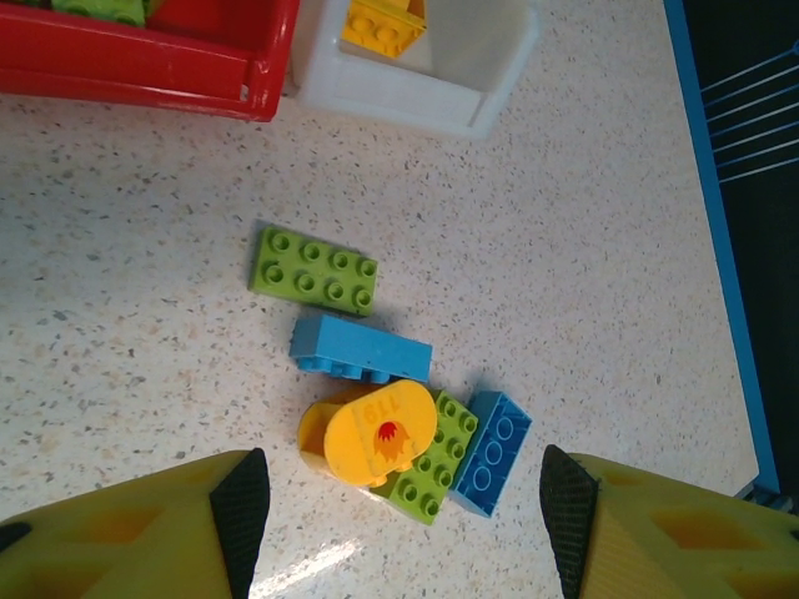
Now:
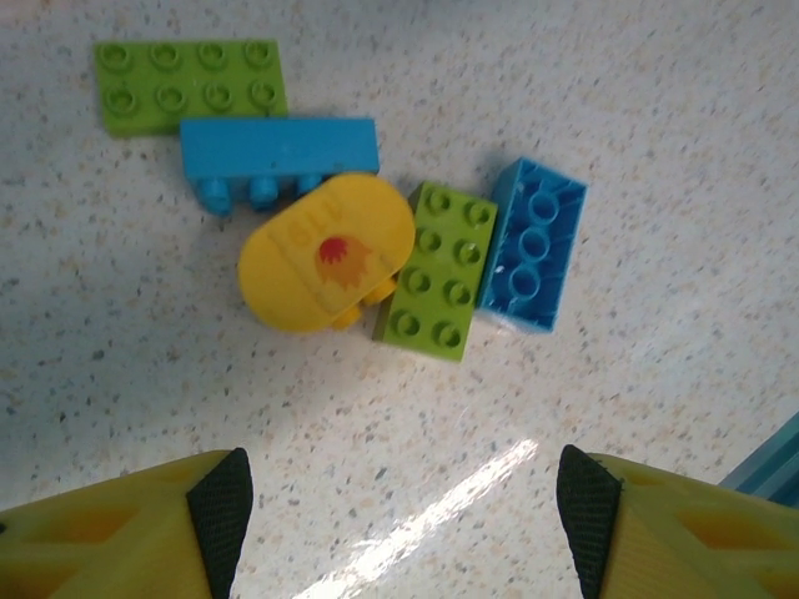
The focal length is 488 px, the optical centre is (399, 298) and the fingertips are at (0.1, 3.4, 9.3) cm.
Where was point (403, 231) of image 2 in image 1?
[430, 429]
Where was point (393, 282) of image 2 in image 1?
[412, 461]
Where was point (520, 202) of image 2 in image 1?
[493, 421]
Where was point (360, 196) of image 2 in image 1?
[412, 398]
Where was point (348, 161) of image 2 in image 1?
[411, 372]
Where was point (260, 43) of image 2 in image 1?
[371, 262]
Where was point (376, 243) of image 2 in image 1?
[413, 433]
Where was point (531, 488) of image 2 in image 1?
out of view
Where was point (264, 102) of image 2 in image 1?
[361, 305]
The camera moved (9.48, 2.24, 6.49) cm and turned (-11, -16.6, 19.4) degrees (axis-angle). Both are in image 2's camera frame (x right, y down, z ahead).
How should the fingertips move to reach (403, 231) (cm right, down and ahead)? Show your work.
In image 1: (430, 429)
Lens distortion: small
Without the rotation = (430, 429) rotated by (11, 16.6, -19.4) degrees = (602, 296)
Disparity in x = 602 - 403 = 199 px
Pixels from centre = 602 - 399 = 203 px
Depth = (focal length * move right - pixels from centre * move ahead) / disparity = (488 * 9.48 - 203 * 6.49) / 199 = (4626.24 - 1317.47) / 199 = 3308.77 / 199 = 16.6 cm
Right of the camera = (x - centre x) * depth / focal length = (403 - 399) * 16.6 / 488 = 0.1 cm
Down from the camera = (y - centre y) * depth / focal length = (231 - 298) * 16.6 / 488 = -2.3 cm
From the fingertips = (right, down, depth) - fingertips = (0.1, -2.3, 16.6) - (0.1, 3.4, 9.3) = (0.0, -5.7, 7.3) cm
If I closed now, would that point be between the fingertips? no
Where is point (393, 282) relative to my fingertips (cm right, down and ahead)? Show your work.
In image 1: (412, 461)
Lens distortion: small
Without the rotation = (412, 461) rotated by (11, 16.6, -19.4) degrees = (593, 332)
Disparity in x = 593 - 393 = 200 px
Pixels from centre = 593 - 399 = 194 px
Depth = (focal length * move right - pixels from centre * move ahead) / disparity = (488 * 9.48 - 194 * 6.49) / 200 = (4626.24 - 1259.06) / 200 = 3367.18 / 200 = 16.8 cm
Right of the camera = (x - centre x) * depth / focal length = (393 - 399) * 16.8 / 488 = -0.2 cm
Down from the camera = (y - centre y) * depth / focal length = (282 - 298) * 16.8 / 488 = -0.6 cm
From the fingertips = (right, down, depth) - fingertips = (-0.2, -0.6, 16.8) - (0.1, 3.4, 9.3) = (-0.3, -4.0, 7.5) cm
If I closed now, would that point be between the fingertips? no
